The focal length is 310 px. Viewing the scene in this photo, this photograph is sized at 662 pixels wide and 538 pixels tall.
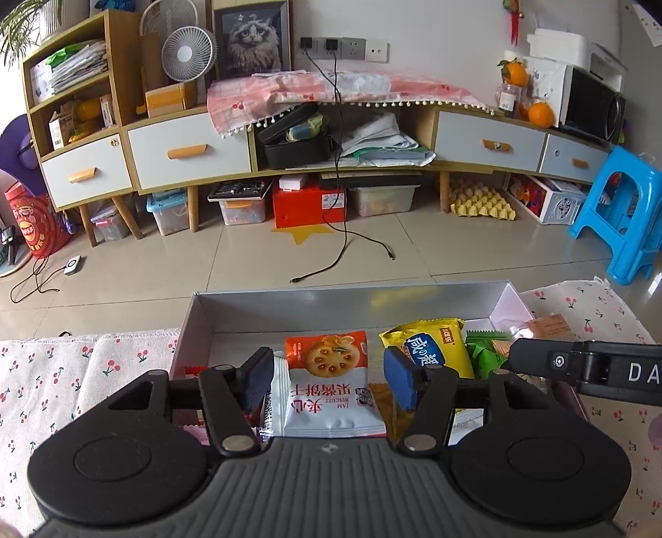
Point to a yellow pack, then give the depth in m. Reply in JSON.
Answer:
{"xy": [430, 344], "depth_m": 0.199}

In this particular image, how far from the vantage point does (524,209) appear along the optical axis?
1.108 metres

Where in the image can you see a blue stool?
(621, 219)

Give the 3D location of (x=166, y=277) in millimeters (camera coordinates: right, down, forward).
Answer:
(-464, -11, 796)

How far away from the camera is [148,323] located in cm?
67.6

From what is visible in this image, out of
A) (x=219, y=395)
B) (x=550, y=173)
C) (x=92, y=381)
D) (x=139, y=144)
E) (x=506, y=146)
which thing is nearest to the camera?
(x=219, y=395)

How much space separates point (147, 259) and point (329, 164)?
0.638 m

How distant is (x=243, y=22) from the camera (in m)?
0.707

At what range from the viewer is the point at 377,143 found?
32.77 inches

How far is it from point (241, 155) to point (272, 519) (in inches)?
34.70

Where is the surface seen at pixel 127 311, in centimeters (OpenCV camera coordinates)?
(-54.3, 8.0, 70.2)

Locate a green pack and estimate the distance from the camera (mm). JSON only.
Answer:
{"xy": [482, 356], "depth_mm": 180}

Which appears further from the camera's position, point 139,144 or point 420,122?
point 420,122

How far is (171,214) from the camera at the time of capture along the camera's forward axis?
0.910 meters

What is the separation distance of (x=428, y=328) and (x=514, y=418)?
15.0 cm

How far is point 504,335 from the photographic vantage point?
0.670ft

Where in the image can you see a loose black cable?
(338,259)

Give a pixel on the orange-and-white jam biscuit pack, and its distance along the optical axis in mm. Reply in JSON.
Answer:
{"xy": [327, 385], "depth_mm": 156}

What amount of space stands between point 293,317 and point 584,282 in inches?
13.63

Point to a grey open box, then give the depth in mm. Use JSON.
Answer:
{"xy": [290, 306], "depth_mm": 218}

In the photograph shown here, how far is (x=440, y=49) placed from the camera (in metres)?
0.842

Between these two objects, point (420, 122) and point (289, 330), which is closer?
point (289, 330)

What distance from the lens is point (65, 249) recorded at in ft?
2.957
